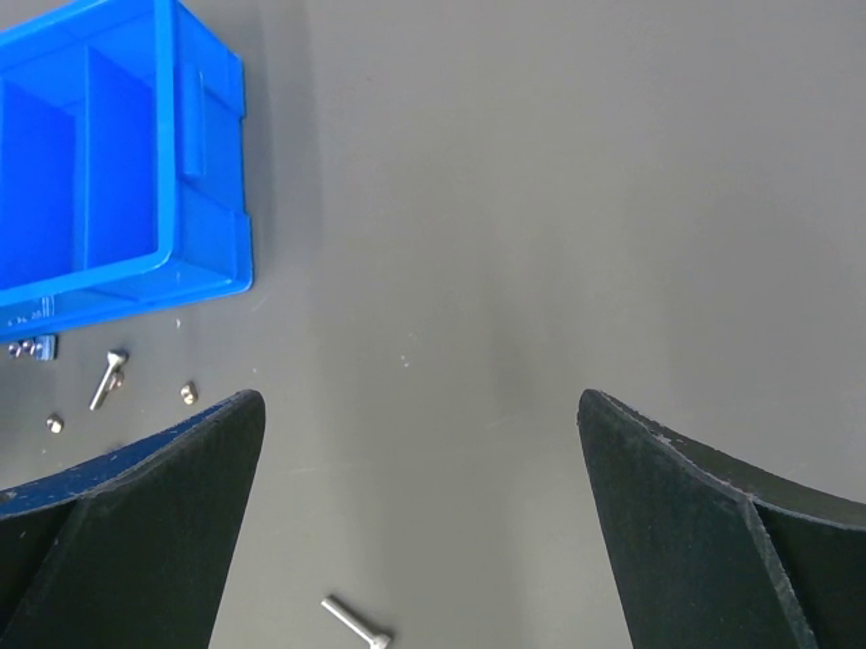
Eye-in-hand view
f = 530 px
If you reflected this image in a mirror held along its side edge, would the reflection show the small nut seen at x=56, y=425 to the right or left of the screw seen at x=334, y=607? right
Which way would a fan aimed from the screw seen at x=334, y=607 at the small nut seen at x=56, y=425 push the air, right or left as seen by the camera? left
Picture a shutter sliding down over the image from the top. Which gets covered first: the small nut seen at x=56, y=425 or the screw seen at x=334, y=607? the small nut
